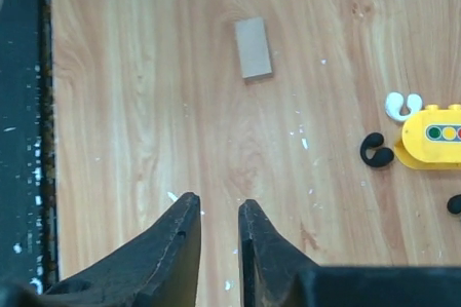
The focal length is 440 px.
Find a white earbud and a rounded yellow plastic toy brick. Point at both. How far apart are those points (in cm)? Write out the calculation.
White earbud: pixel (395, 98), depth ≈ 33.5 cm
Rounded yellow plastic toy brick: pixel (447, 140), depth ≈ 30.5 cm
Offset across the image ≈ 4.1 cm
Depth offset = 33.5 - 30.5 = 3.0 cm
Total distance = √(offset across the image² + depth offset²) = √(4.1² + 3.0²) = 5.1 cm
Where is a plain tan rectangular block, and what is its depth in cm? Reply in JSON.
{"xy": [251, 36], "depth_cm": 36.2}
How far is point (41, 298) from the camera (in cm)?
3.8
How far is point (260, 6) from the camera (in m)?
0.379
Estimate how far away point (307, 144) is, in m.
0.350
